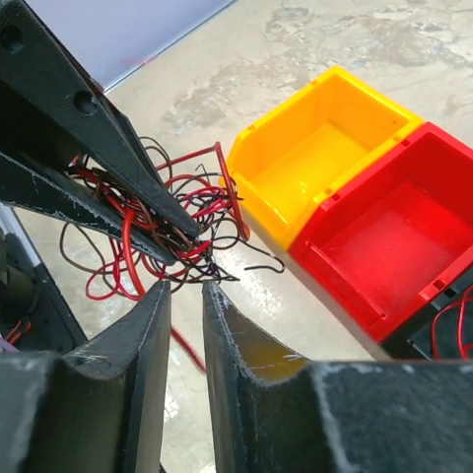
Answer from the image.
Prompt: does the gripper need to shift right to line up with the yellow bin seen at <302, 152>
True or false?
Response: True.

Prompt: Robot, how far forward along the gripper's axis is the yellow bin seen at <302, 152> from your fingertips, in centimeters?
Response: 31.1 centimeters in the pointing direction.

